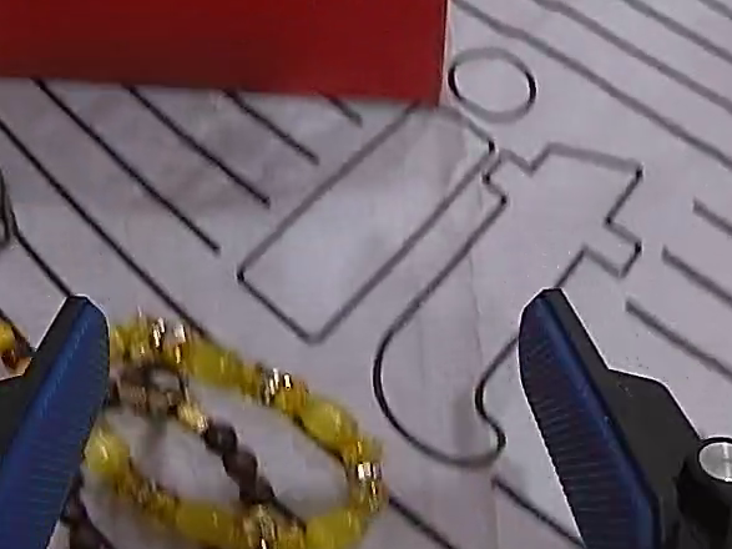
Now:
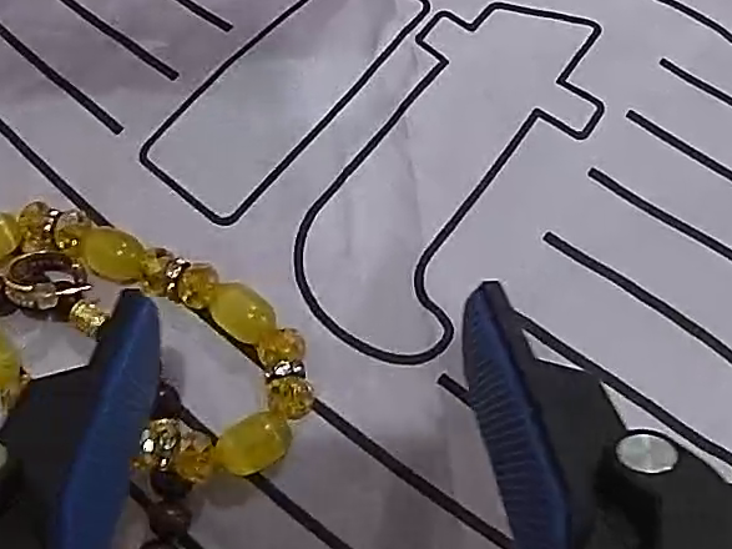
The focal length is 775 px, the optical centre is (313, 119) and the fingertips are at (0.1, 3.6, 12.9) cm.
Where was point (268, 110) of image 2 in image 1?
[352, 240]
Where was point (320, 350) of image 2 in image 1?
[394, 453]
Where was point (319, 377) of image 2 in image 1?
[393, 476]
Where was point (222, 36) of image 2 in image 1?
[310, 167]
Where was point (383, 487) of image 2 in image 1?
out of view
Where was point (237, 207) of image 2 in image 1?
[325, 328]
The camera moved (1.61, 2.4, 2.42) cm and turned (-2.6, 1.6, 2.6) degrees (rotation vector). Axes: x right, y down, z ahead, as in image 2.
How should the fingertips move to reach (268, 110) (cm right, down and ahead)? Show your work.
In image 1: (352, 240)
Lens distortion: small
With the camera's turn undone = (352, 240) rotated by (2.6, -1.6, -2.6) degrees = (335, 203)
Disparity in y = 203 - 110 = 93 px
Pixels from centre = 203 - 119 = 84 px
Depth = (focal length · move down - pixels from centre · move ahead) / disparity = (775 · 2.4 - 84 · 2.42) / 93 = (1860 - 203.28) / 93 = 1656.72 / 93 = 17.8 cm
Right of the camera = (x - centre x) · depth / focal length = (268 - 313) · 17.8 / 775 = -1.0 cm
Down from the camera = (y - centre y) · depth / focal length = (110 - 119) · 17.8 / 775 = -0.2 cm
From the fingertips = (right, down, depth) - fingertips = (-1.0, -0.2, 17.8) - (0.1, 3.6, 12.9) = (-1.1, -3.8, 4.9) cm
Would the fingertips close on that exact spot? no
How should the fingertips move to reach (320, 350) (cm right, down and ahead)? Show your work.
In image 1: (394, 453)
Lens distortion: too large to triangulate
Depth by eye ≈ 14.7 cm
Right of the camera = (x - centre x) · depth / focal length = (320 - 313) · 14.7 / 775 = 0.1 cm
Down from the camera = (y - centre y) · depth / focal length = (350 - 119) · 14.7 / 775 = 4.4 cm
From the fingertips = (right, down, depth) - fingertips = (0.1, 4.4, 14.7) - (0.1, 3.6, 12.9) = (0.0, 0.8, 1.8) cm
Would the fingertips close on that exact spot? maybe
